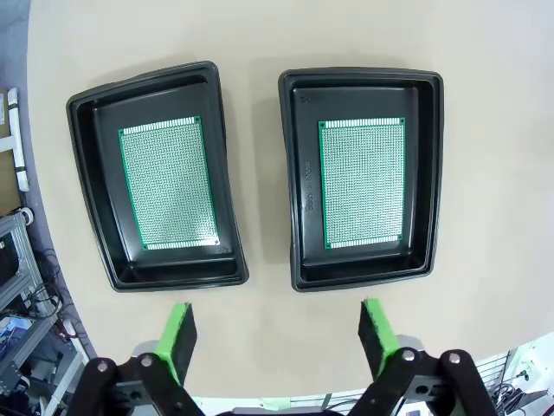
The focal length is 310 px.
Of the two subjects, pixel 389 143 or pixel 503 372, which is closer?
pixel 389 143

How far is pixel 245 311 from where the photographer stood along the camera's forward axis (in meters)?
0.32

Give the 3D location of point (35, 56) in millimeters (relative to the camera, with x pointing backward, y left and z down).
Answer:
(-220, 247, -159)

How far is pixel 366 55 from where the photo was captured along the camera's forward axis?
0.780 ft

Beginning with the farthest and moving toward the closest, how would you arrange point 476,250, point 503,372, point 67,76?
1. point 503,372
2. point 476,250
3. point 67,76

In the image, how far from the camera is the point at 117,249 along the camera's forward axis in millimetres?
278

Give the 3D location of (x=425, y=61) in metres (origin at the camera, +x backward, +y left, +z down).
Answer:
(-0.239, -0.135, -0.136)

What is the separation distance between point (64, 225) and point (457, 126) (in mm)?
418

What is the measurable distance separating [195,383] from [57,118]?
36.1 centimetres

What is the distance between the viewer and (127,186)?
0.27m

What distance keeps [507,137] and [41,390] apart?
2381 mm

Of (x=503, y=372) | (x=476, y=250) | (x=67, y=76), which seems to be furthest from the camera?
(x=503, y=372)

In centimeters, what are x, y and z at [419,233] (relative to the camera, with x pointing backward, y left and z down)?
(-28.1, -13.8, 2.1)

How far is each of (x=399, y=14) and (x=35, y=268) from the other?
5.375 feet

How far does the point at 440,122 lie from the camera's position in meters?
0.23

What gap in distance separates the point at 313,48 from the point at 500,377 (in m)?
0.89

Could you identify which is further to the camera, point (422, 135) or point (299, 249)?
point (299, 249)

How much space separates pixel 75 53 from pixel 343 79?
247 mm

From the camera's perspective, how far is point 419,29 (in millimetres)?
229

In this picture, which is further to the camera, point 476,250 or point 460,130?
point 476,250

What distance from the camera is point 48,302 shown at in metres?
1.21

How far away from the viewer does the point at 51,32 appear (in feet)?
0.70

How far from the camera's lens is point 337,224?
0.29m
